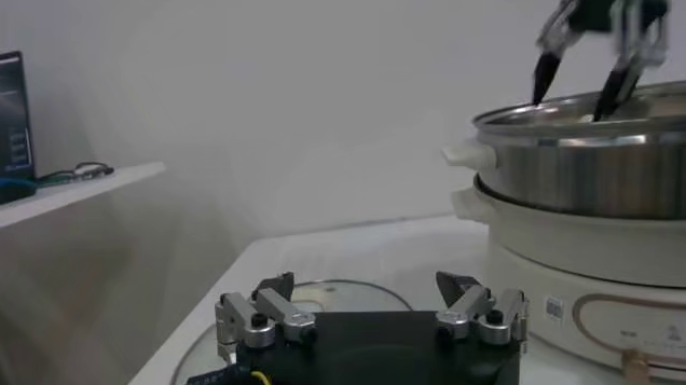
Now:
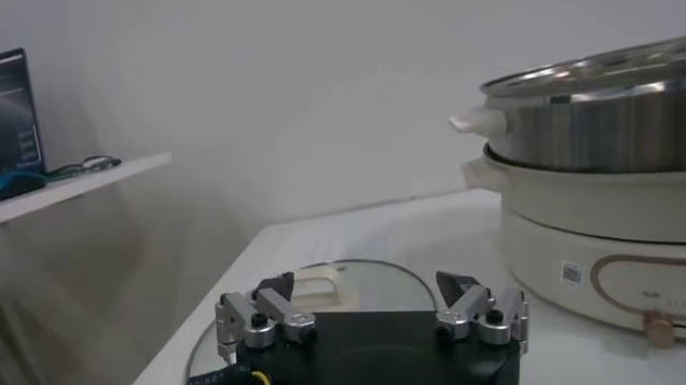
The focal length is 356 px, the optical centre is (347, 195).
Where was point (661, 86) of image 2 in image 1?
[642, 139]
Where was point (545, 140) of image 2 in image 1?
[533, 179]
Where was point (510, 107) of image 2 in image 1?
[500, 144]
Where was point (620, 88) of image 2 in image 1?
[604, 138]
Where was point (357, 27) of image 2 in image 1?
[356, 49]
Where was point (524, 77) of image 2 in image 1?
[515, 110]
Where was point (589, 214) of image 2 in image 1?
[572, 252]
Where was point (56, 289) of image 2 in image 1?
[37, 294]
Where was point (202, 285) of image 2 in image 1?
[188, 296]
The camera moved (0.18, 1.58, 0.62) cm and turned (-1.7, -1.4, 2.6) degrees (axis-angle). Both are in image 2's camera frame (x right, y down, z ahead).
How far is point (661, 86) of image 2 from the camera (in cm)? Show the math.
Match in image 1: (642, 139)
Lens distortion: small
With the camera's turn undone = (642, 139) rotated by (1.7, 1.4, -2.6) degrees = (656, 113)
Parallax in y = 113 - 86 = 27 px
Pixels from centre = 113 - 195 = -82 px
Depth = (focal length · move down - pixels from centre · move ahead) / parallax = (356 · 1.58 - (-82) · 0.62) / 27 = (562.48 - (-50.84)) / 27 = 613.32 / 27 = 22.7 cm
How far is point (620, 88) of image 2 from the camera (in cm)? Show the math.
Match in image 1: (604, 138)
Lens distortion: small
With the camera's turn undone = (604, 138) rotated by (1.7, 1.4, -2.6) degrees = (616, 114)
Parallax in y = 114 - 88 = 26 px
Pixels from centre = 114 - 195 = -81 px
Depth = (focal length · move down - pixels from centre · move ahead) / parallax = (356 · 1.58 - (-81) · 0.62) / 26 = (562.48 - (-50.22)) / 26 = 612.7 / 26 = 23.6 cm
